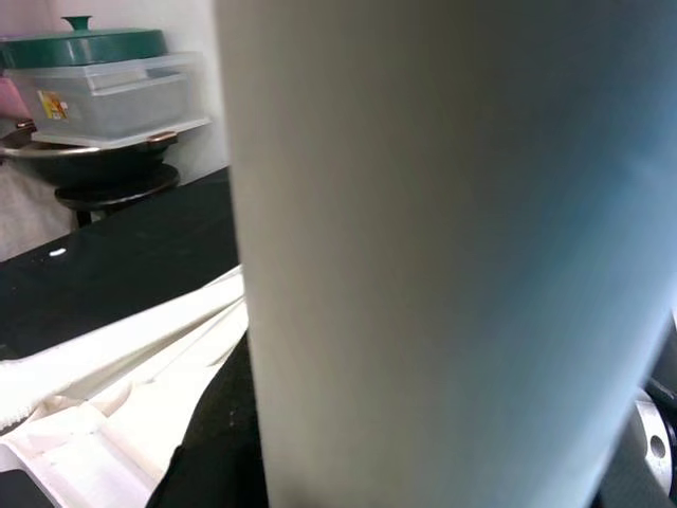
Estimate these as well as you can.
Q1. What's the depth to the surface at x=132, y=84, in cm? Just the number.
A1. 80.2

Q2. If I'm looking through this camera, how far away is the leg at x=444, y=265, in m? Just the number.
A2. 0.050

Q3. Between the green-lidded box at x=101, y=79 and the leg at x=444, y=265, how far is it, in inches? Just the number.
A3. 34.7

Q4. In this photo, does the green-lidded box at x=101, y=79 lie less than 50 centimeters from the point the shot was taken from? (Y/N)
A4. N

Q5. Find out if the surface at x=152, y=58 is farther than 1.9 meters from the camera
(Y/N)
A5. N

